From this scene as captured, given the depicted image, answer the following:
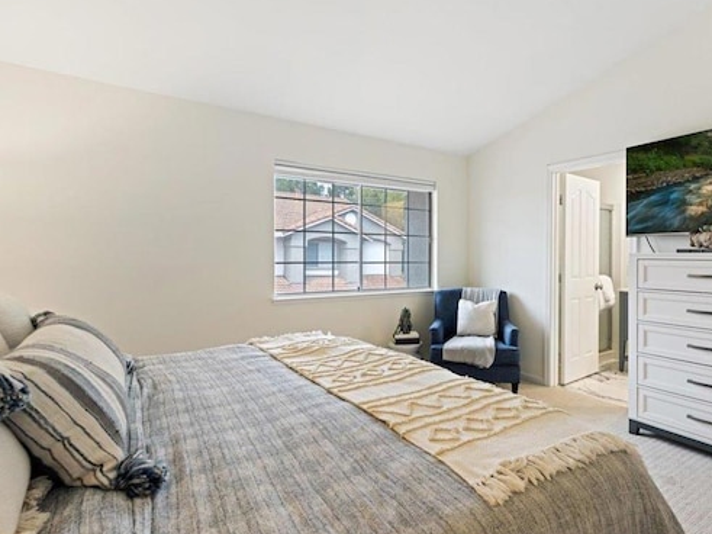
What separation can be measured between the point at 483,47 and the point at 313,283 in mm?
2409

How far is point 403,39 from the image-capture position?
8.99 feet

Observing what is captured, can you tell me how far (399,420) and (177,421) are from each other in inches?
28.5

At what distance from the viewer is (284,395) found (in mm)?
1632

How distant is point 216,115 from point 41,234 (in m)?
1.42

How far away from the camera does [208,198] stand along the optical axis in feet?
10.9

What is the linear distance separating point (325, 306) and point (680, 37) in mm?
3451

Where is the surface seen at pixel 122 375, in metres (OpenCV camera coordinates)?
(-0.81, 0.37, 1.56)

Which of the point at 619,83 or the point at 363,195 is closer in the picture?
the point at 619,83

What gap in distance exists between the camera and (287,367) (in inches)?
80.0

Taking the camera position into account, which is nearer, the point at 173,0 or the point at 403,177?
the point at 173,0

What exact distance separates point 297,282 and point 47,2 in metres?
2.44

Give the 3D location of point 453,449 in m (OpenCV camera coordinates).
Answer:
(0.27, 0.49, 1.11)

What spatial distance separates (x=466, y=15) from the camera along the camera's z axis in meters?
2.56

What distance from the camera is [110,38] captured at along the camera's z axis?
2558mm

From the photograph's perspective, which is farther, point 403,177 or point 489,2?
point 403,177

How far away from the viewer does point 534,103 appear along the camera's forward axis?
11.7 feet

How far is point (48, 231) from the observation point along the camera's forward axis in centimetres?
286

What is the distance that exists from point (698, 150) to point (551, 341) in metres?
1.95

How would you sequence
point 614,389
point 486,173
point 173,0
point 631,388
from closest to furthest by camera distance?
point 173,0 < point 631,388 < point 614,389 < point 486,173

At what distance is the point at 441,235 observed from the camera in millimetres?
4447

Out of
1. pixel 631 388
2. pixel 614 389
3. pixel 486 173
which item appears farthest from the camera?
pixel 486 173

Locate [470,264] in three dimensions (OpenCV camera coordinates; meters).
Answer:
(1.31, -0.03, 4.60)
